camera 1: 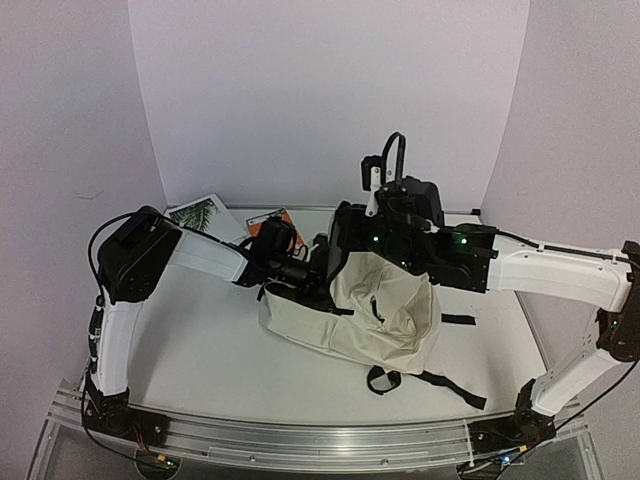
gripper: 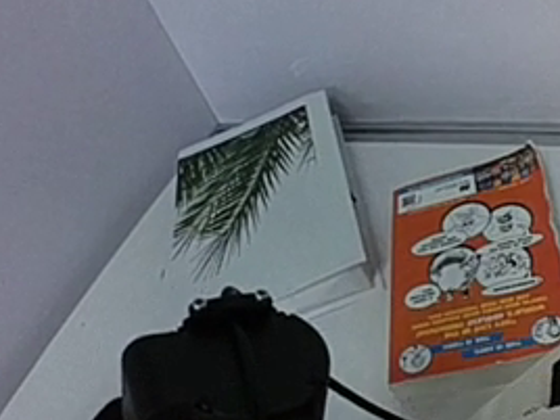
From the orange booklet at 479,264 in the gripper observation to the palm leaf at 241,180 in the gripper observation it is 27 cm.
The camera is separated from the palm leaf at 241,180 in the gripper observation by 69 cm.
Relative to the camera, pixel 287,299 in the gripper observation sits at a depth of 56 cm.
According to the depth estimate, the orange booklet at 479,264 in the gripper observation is 50 cm from the camera.
